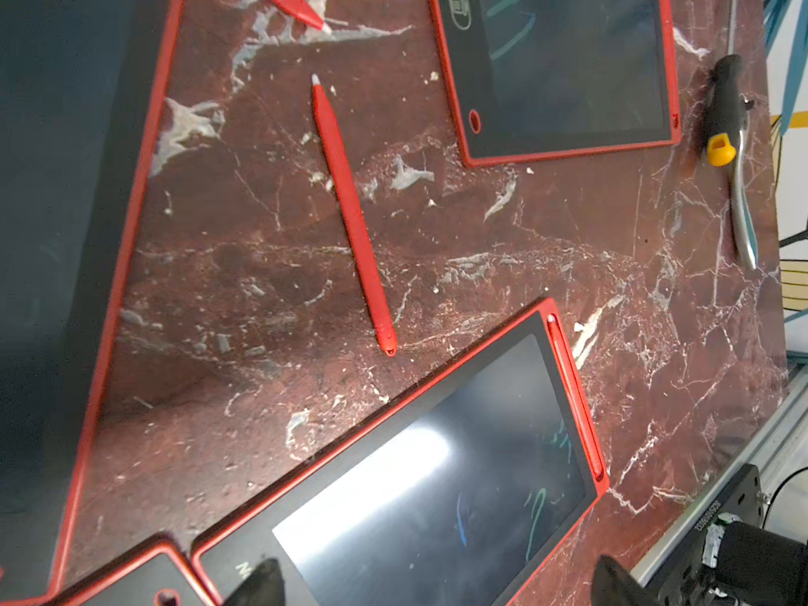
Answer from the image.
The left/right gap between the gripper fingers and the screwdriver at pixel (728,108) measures 24.5 cm to the right.
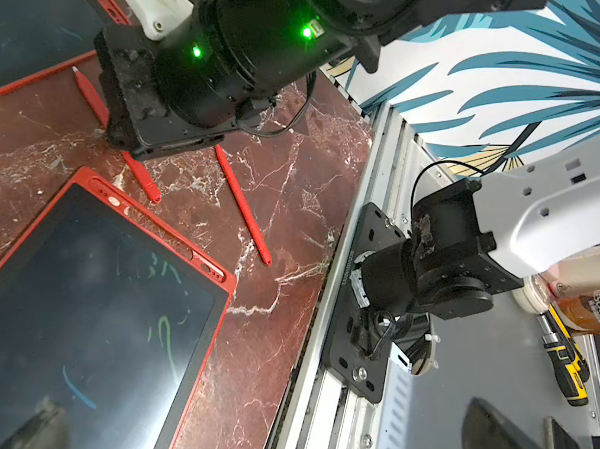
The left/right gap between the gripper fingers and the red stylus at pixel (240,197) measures 2.2 cm to the left.
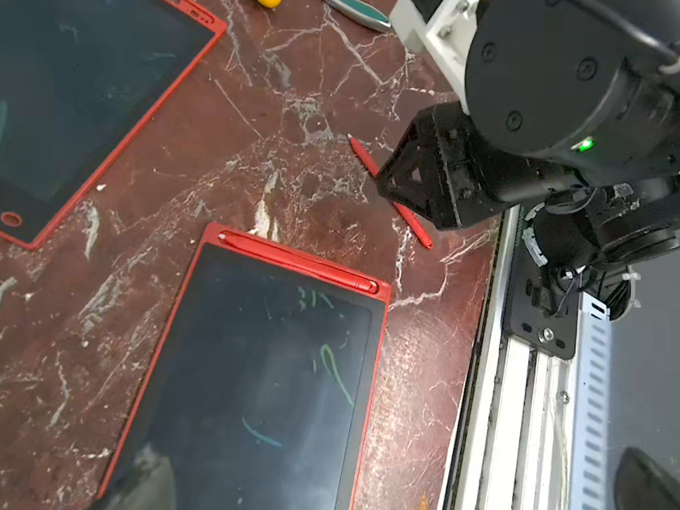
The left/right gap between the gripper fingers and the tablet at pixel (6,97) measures 25.5 cm to the left.
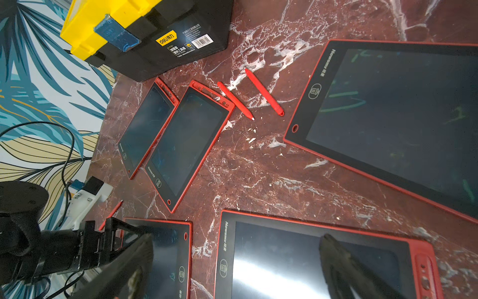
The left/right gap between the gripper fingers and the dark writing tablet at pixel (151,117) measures 21.3 cm to the left.
